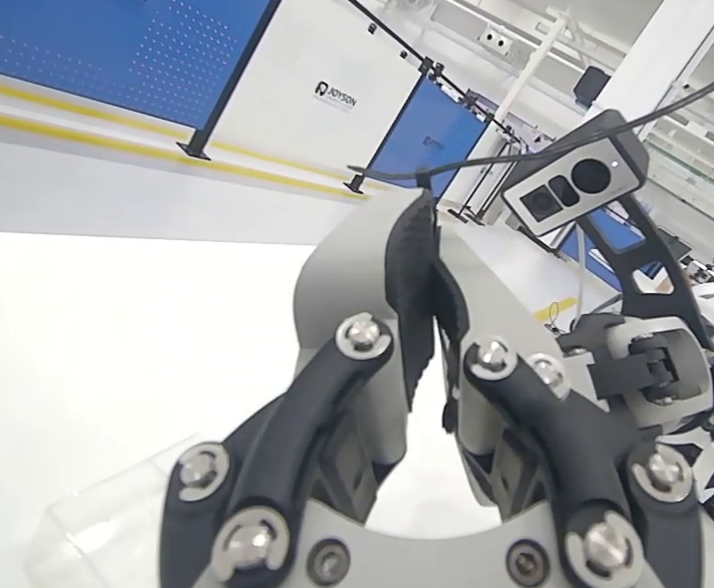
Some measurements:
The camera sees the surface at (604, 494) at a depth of 2.5 inches.
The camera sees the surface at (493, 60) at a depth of 206.7 inches.
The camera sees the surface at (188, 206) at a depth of 81.9 inches.
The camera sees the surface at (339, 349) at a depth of 3.6 inches.
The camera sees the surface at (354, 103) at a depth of 116.1 inches.
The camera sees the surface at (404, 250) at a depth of 4.3 inches.
